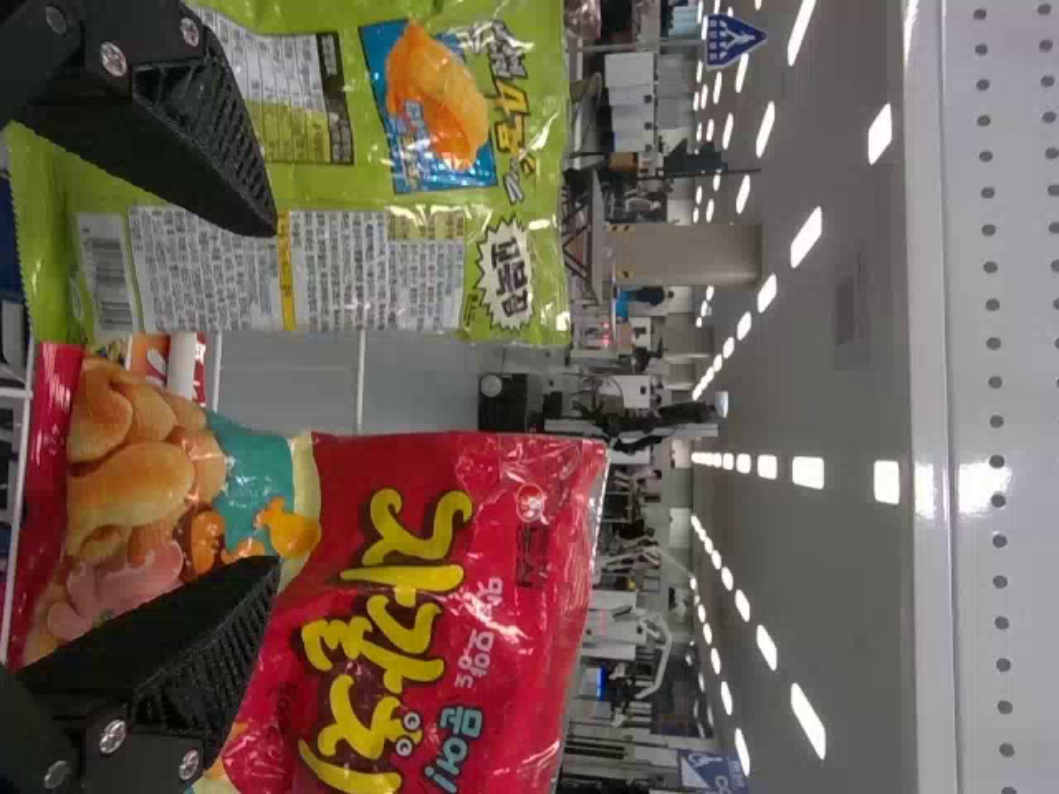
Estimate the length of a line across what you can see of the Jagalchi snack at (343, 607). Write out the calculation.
True size ~ 22.2 cm
Edge pixels: (19, 549), (578, 650)
Size in pixels = sqrt((578 - 19)**2 + (650 - 549)**2) = 568 px
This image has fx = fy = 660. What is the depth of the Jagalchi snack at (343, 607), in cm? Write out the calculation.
Depth = focal length * true size / size in pixels = 660 * 22.2 / 568 = 25.8 cm
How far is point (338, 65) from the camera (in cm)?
25.9
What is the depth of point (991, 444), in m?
0.26
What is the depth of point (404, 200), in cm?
27.1
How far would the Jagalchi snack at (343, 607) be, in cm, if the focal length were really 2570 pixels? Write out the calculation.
Depth = focal length * true size / size in pixels = 2570 * 22.2 / 568 = 100.4 cm
